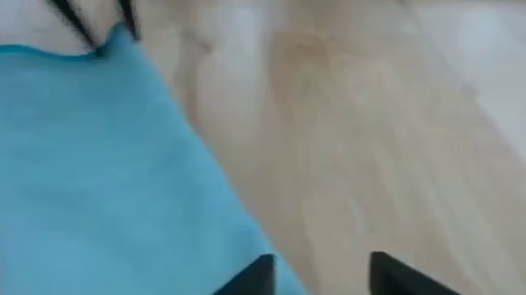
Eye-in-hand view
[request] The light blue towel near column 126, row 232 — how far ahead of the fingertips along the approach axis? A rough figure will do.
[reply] Roughly 5 cm.
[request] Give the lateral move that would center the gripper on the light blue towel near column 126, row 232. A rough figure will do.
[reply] Left 8 cm.
